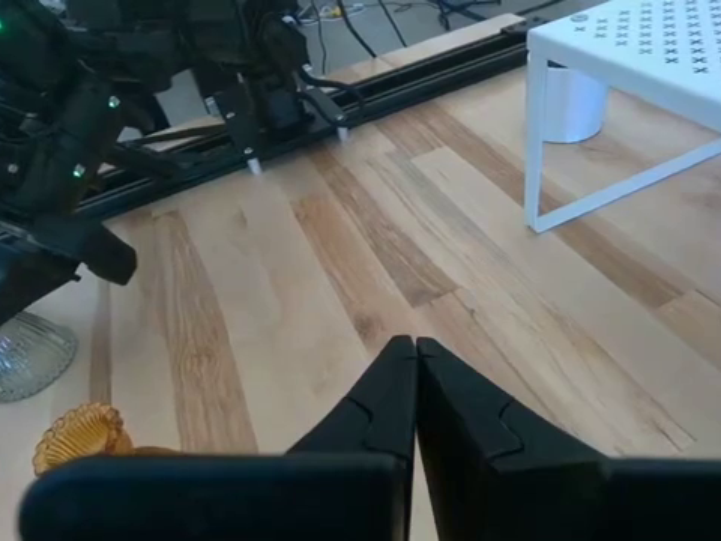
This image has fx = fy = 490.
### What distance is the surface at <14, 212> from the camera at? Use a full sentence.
The camera sees the surface at <14, 212> at a depth of 30.2 cm.

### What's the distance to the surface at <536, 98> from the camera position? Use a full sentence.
The distance between the lens and the surface at <536, 98> is 31.3 cm.

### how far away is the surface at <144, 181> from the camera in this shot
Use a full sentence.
The z-distance from the camera to the surface at <144, 181> is 53.5 cm.

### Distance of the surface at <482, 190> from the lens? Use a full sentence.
The surface at <482, 190> has a depth from the camera of 43.5 cm.

